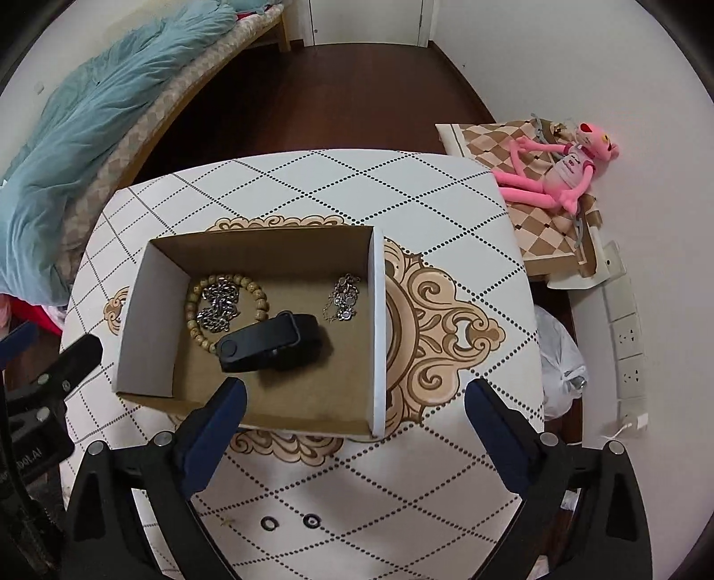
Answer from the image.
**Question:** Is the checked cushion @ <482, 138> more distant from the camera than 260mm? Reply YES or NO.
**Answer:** YES

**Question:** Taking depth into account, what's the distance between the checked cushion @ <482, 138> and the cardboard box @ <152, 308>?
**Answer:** 778mm

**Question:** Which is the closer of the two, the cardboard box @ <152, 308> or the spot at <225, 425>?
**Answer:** the spot at <225, 425>

